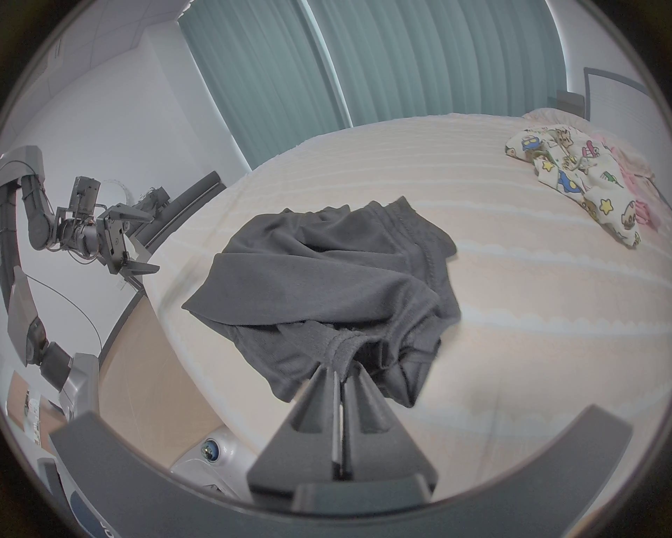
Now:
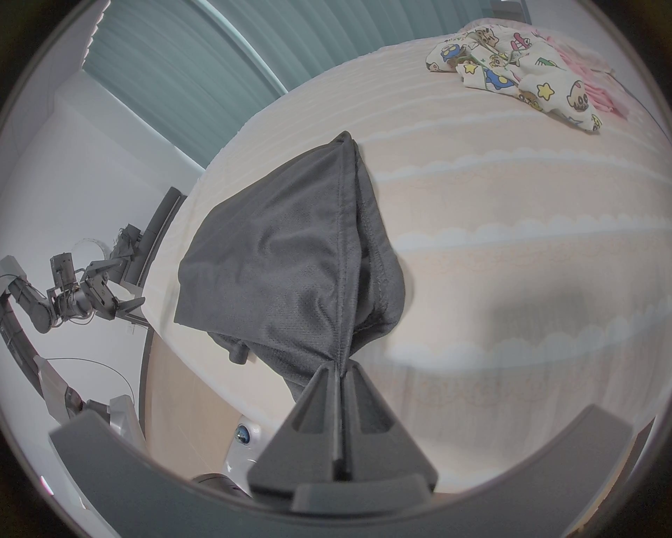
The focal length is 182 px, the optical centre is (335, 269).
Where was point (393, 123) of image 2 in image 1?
[477, 197]
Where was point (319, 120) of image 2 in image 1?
[397, 166]
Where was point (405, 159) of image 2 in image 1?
[490, 237]
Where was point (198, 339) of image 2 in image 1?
[214, 342]
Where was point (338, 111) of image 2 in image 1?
[417, 164]
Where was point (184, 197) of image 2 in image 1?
[223, 185]
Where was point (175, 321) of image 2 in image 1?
[184, 307]
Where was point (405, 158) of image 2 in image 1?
[490, 236]
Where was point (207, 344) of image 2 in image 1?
[227, 353]
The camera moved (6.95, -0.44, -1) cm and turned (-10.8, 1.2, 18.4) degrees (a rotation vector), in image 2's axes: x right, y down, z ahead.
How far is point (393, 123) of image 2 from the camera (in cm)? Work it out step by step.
In image 1: (477, 197)
Lens distortion: too large to triangulate
Depth by eye ≈ 18.7 cm
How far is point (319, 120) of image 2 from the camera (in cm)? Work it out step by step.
In image 1: (397, 166)
Lens distortion: too large to triangulate
Depth by eye ≈ 30.1 cm
